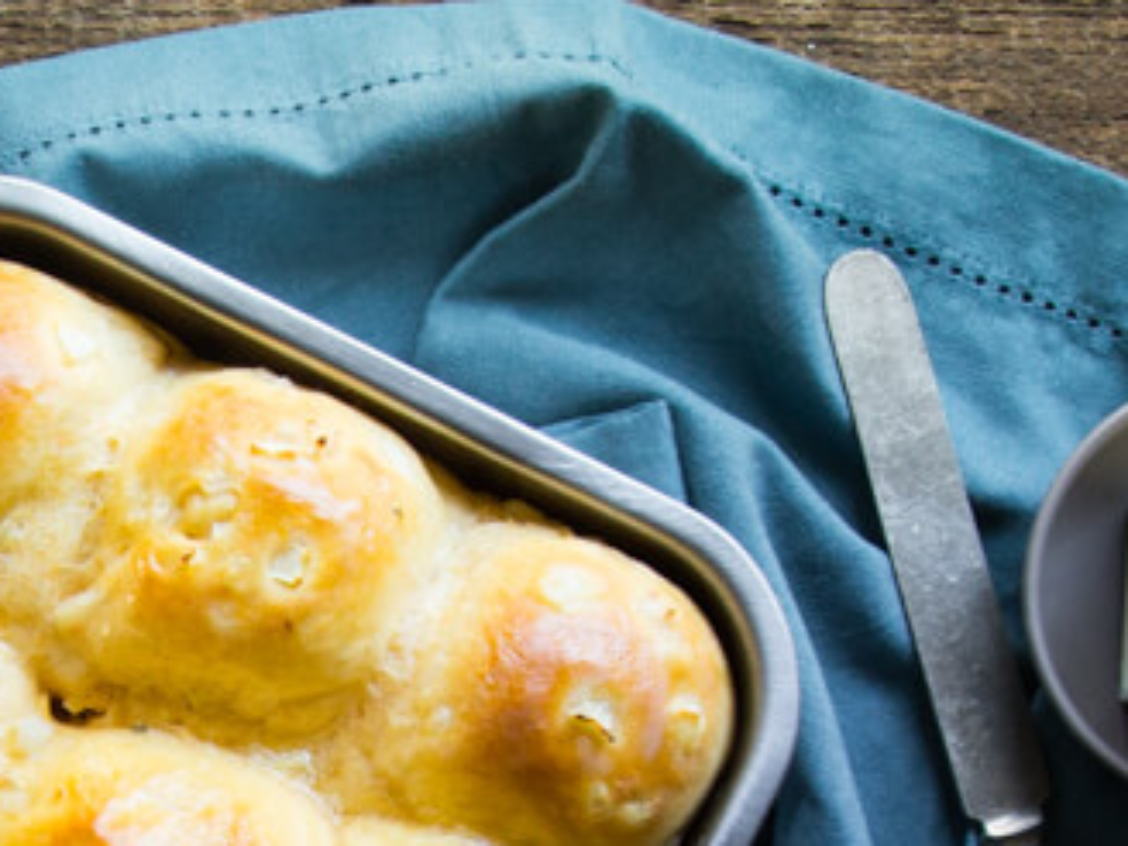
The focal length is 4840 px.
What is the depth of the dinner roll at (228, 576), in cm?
105.2
